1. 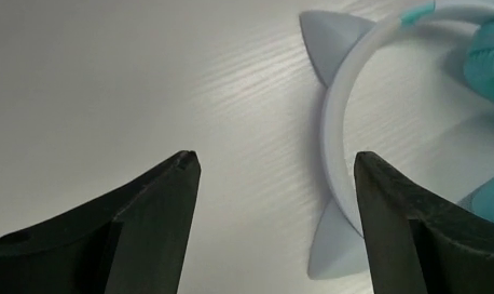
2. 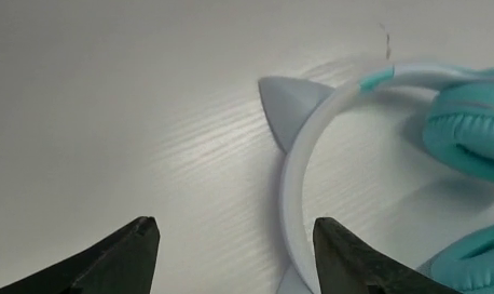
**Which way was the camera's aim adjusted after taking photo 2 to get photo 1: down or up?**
down

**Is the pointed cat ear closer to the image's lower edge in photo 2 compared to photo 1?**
yes

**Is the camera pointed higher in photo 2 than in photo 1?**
yes

